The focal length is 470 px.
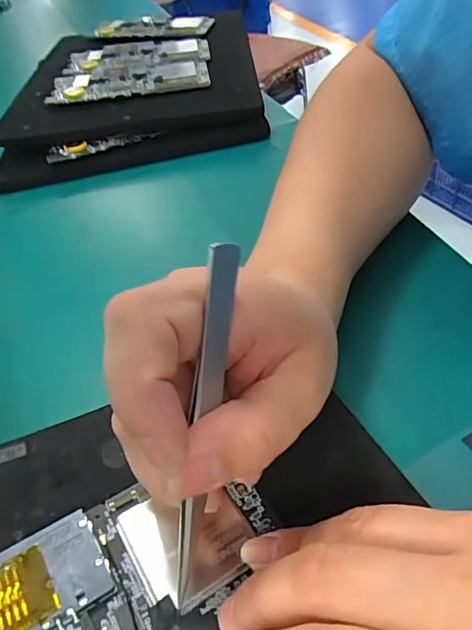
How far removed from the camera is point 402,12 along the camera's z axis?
0.277 metres

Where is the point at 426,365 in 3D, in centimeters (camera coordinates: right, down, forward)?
(9.8, 2.6, 24.5)

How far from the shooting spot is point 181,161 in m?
0.416

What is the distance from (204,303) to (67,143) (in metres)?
0.348

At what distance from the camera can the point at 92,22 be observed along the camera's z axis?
94.2cm

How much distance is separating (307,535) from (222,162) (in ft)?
1.083

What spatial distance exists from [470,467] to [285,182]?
17.3cm

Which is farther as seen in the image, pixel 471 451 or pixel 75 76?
pixel 75 76

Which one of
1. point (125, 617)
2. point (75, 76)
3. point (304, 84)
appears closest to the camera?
point (125, 617)

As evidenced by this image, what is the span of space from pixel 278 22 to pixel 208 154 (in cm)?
241.9

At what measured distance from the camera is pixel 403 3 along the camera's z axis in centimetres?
27.5

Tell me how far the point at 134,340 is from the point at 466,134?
24.8 centimetres

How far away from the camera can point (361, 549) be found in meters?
0.127

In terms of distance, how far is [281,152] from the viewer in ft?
1.365

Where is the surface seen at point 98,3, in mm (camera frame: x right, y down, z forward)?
(-272, -616, 936)

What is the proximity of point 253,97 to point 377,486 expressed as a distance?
0.342 meters

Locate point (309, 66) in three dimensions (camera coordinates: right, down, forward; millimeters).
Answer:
(177, -596, 1136)

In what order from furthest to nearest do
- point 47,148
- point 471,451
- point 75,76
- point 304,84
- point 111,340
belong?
point 304,84 > point 75,76 > point 47,148 > point 471,451 > point 111,340

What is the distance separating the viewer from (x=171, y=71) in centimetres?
45.7

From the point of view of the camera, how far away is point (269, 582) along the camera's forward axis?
14.0 centimetres

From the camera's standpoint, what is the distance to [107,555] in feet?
0.565

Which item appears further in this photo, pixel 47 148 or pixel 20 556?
pixel 47 148

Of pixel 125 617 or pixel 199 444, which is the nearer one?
pixel 199 444
